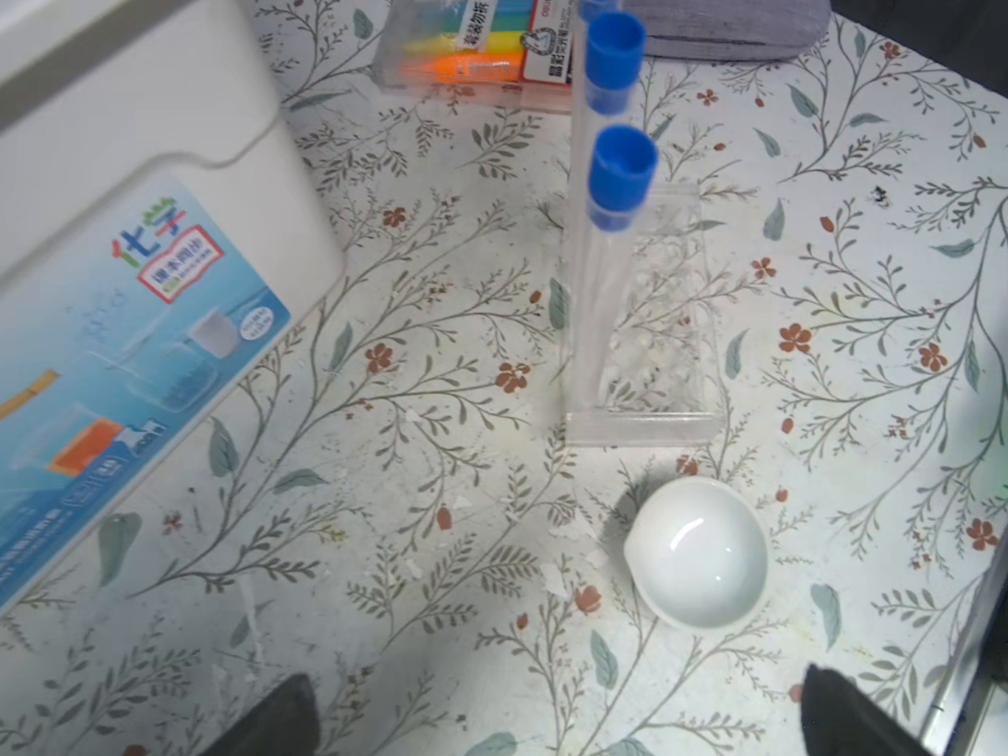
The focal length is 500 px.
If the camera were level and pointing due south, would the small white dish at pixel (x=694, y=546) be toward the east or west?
West.

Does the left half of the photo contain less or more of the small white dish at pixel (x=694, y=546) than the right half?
Less.

